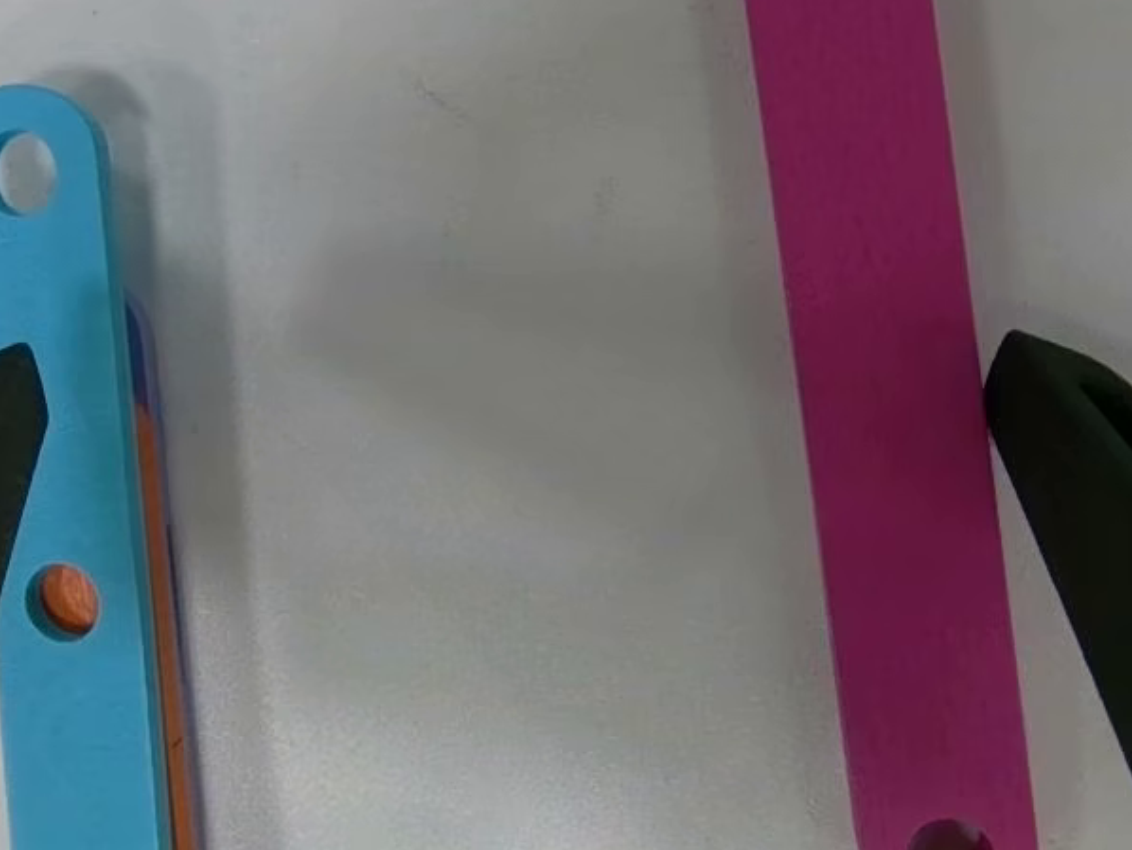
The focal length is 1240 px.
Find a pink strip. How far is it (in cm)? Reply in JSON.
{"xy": [877, 364], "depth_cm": 12.6}
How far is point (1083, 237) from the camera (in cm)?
12.6
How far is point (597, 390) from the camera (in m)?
0.14
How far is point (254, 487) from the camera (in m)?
0.15
